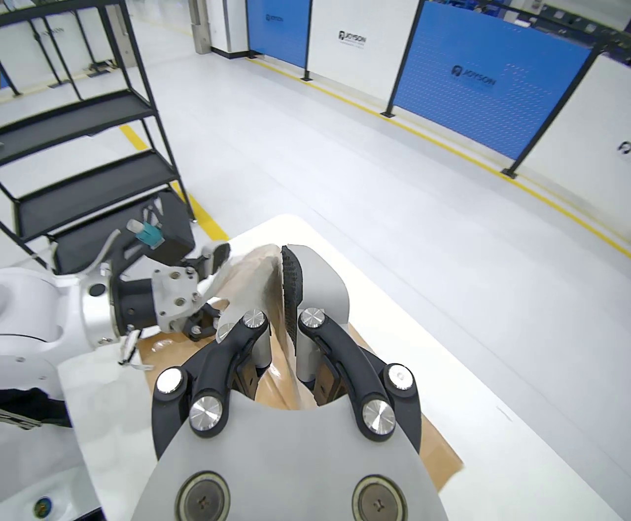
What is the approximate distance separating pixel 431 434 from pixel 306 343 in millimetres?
264

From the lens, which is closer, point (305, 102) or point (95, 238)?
point (95, 238)

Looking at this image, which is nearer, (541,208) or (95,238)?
(95,238)

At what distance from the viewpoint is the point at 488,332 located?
118.2 cm

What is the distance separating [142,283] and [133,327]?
0.152 feet

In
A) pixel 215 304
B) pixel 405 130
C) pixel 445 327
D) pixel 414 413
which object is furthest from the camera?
pixel 405 130

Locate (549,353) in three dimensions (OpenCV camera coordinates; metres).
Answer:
(1.324, 0.539, 1.125)

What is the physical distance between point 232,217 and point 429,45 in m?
2.519

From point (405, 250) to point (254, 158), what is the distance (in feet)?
4.566

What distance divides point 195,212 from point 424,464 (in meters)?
1.631

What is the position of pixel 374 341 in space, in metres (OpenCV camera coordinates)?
(0.141, 0.175, 0.456)

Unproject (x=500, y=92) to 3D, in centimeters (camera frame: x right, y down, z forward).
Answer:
(177.9, -143.5, 191.7)

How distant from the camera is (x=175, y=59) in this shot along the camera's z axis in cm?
333.4

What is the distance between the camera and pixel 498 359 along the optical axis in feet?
3.595

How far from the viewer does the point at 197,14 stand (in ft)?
10.719

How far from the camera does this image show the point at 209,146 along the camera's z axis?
202.0cm

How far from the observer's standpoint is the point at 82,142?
6.689 ft

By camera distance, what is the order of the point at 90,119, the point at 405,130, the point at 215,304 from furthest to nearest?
the point at 405,130
the point at 90,119
the point at 215,304

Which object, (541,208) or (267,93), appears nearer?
(541,208)

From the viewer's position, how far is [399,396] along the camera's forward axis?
2.47 inches

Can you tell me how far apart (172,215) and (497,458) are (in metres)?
0.598

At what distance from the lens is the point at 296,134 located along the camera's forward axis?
2262 mm

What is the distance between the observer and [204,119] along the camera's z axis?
2.288 metres
